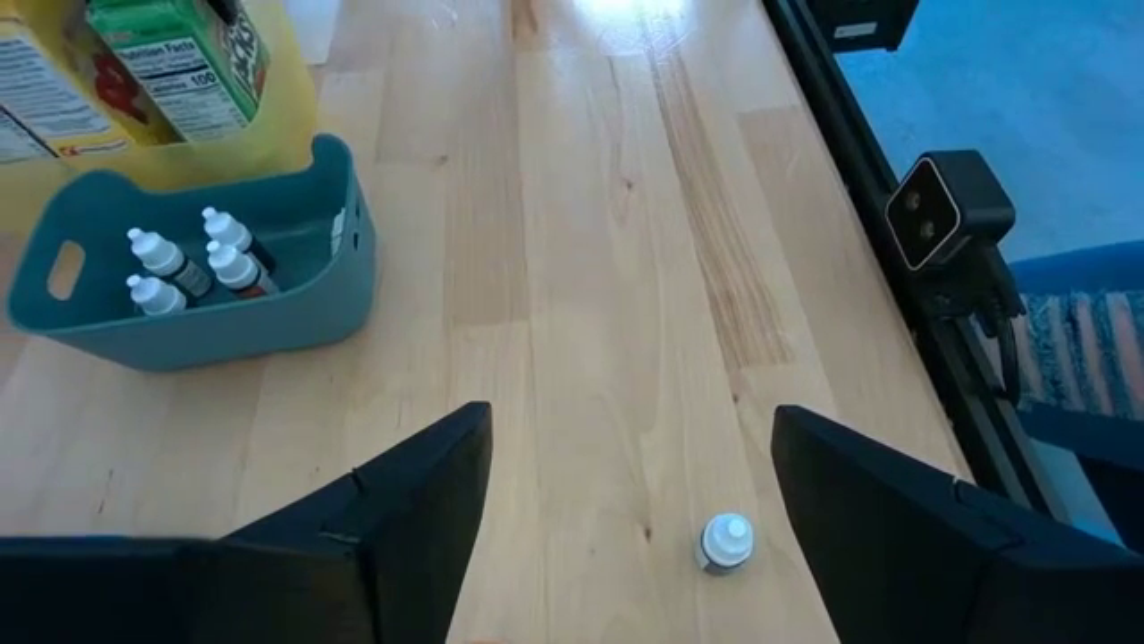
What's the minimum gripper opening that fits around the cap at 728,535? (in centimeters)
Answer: About 1.8 cm across.
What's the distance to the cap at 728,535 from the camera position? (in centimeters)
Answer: That's 20.5 cm.
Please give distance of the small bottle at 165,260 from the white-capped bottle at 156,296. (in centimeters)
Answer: Approximately 2.9 cm.
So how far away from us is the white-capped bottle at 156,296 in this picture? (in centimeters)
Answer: The camera is 27.7 cm from the white-capped bottle at 156,296.
